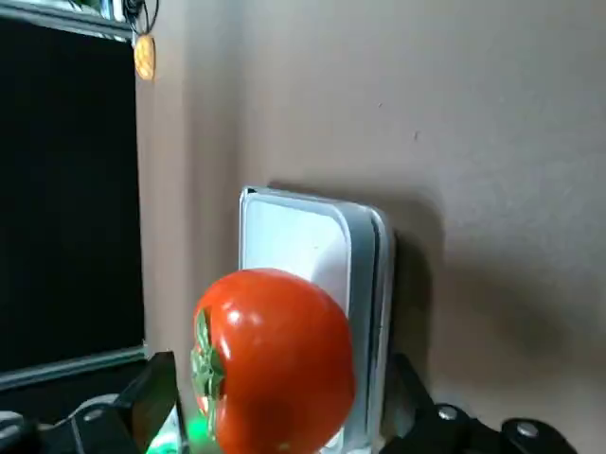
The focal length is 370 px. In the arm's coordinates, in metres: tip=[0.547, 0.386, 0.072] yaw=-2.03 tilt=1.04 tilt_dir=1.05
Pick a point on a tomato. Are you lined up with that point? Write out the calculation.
Tomato: at (280, 388)
Spot straight below the gripper: (284, 356)
Error right in the image ≈ 0.019 m
Error up in the image ≈ -0.003 m
Image right, in the arm's axes = (cos(yaw), sin(yaw)) = (cos(-2.03), sin(-2.03)) = (-0.443, -0.896)
Image up, in the arm's axes = (-sin(yaw), cos(yaw)) = (0.896, -0.443)
Move = error right × image right + error up × image up = 0.019 × (-0.443, -0.896) + (-0.003) × (0.896, -0.443) = (-0.011, -0.016) m
Goal = tip + move = (0.547, 0.386) + (-0.011, -0.016) = (0.536, 0.370) m
Length of the move = √((-0.011)² + (-0.016)²) = 0.019 m
Lined up (within 0.02 m)? 0.019 < 0.02, so yes
